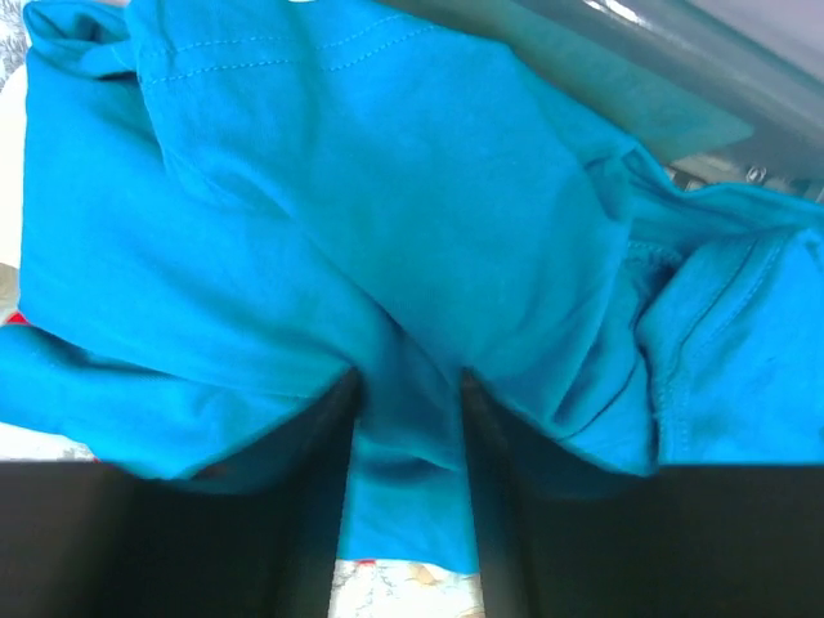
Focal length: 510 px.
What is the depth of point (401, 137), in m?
0.14
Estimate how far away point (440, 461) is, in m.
0.15
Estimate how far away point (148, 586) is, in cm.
3.8
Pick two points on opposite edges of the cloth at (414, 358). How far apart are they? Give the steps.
Physical size ≈ 17.4 cm
Edge pixels: (398, 558), (441, 27)
Size in pixels = √((441 − 398)² + (558 − 27)²) = 533 px
